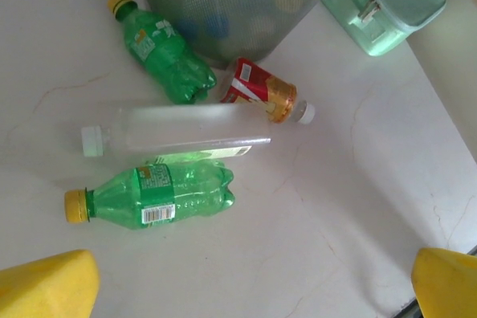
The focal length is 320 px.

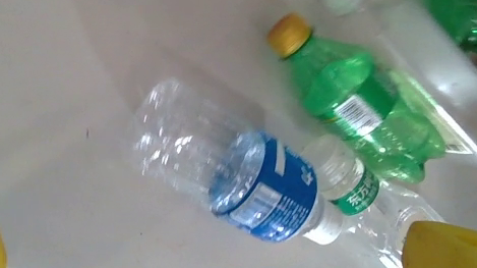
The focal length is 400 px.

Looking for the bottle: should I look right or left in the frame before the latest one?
left
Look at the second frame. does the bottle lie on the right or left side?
right
